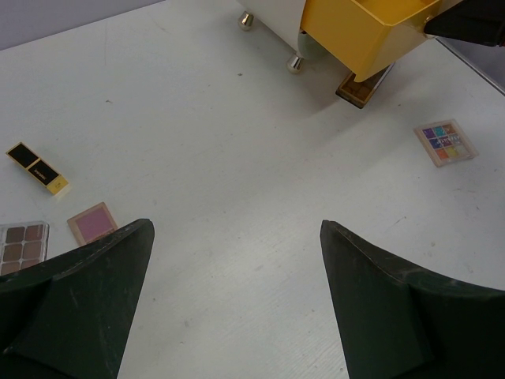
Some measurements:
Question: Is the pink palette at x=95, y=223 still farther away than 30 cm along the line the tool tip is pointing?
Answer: no

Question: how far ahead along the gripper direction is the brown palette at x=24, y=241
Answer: ~9.7 cm

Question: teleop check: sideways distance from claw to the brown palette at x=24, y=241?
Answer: 25.2 cm left

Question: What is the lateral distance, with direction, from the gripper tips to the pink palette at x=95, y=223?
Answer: 17.7 cm left

